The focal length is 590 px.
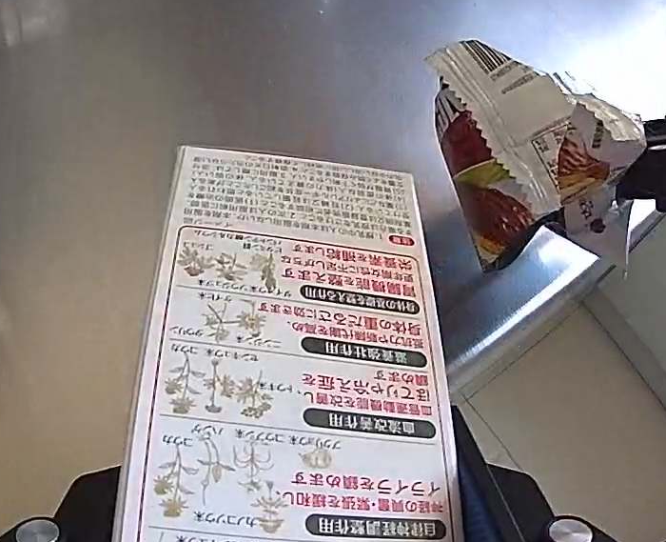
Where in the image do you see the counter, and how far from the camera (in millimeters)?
[40,118], 208 millimeters

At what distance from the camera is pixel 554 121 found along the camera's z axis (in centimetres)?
14.8

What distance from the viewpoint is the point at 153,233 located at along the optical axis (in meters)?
0.192

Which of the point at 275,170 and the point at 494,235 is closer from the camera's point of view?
the point at 275,170

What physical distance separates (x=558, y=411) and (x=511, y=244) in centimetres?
112.3

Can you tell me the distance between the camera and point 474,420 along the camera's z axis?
110.2 centimetres

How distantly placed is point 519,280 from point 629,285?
1156 mm

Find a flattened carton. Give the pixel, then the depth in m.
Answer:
(297, 385), 0.100 m

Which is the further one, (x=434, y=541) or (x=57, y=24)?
(x=57, y=24)

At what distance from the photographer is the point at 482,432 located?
1.091 metres

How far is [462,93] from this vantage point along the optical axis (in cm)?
16.0

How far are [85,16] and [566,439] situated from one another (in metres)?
1.177

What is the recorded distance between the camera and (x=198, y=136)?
22.2cm

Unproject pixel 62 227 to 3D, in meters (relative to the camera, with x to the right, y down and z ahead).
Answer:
(-0.092, -0.015, 0.184)

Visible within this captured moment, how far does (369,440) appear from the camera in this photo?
3.77 inches

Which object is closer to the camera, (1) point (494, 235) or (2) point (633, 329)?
(1) point (494, 235)

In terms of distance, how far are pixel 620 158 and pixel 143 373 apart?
0.422 feet

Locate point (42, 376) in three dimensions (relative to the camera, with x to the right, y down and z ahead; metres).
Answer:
(-0.085, 0.031, 0.155)

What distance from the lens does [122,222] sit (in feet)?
0.629
